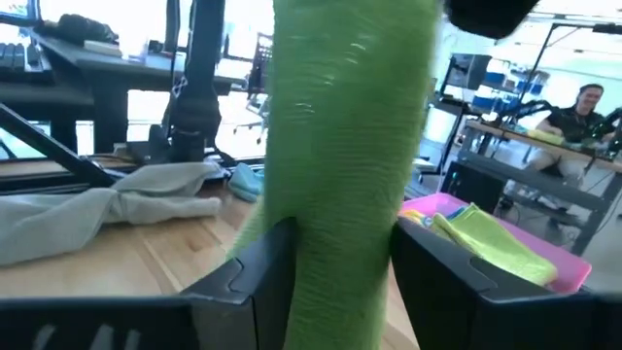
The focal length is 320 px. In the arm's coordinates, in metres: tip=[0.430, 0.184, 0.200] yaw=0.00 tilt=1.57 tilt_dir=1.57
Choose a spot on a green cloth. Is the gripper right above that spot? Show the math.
Green cloth: at (353, 48)
Spot straight below the gripper: (344, 229)
Error right in the picture: about -0.009 m, ignoring height (the point only appears right of the landing spot because of the viewpoint)
Error up in the picture: about 0.003 m
Picture right, in the arm's axes = (cos(yaw), sin(yaw)) = (cos(0.00), sin(0.00)) = (1.000, 0.000)
Picture up, in the arm's axes = (-sin(yaw), cos(yaw)) = (0.000, 1.000)
Move = error right * picture right + error up * picture up = -0.009 * (1.000, 0.000) + 0.003 * (0.000, 1.000) = (-0.009, 0.003) m
New position = tip + move = (0.430, 0.184) + (-0.009, 0.003) = (0.421, 0.187) m
Length of the move = sqrt((-0.009)^2 + 0.003^2) = 0.009 m
Lined up (within 0.02 m)? 0.009 < 0.02, so yes
